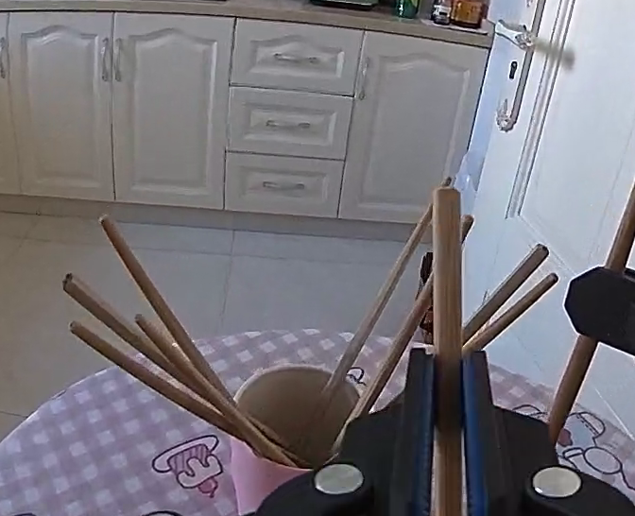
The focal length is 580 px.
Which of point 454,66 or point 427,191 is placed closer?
point 454,66

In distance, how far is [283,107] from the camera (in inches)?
71.36

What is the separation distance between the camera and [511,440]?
90 millimetres

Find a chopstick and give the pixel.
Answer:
(446, 490)

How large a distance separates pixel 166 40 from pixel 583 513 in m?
1.834

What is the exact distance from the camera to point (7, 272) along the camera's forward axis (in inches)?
65.83

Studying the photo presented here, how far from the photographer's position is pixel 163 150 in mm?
1889

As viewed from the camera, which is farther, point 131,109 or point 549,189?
point 131,109

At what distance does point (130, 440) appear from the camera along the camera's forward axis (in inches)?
15.88

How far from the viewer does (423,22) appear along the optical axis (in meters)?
1.727

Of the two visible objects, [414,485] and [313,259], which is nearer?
[414,485]

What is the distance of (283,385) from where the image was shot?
1.098ft

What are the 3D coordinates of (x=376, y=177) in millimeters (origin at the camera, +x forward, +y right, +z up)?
(1946, 196, 272)

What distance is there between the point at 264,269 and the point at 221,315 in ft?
0.862

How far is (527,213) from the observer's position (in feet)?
2.739

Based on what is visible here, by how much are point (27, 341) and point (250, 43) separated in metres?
1.080

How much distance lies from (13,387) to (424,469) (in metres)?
1.478

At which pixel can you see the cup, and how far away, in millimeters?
(287, 411), 337 millimeters

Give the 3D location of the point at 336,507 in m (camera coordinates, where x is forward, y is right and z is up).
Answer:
(0.077, 0.001, -0.035)
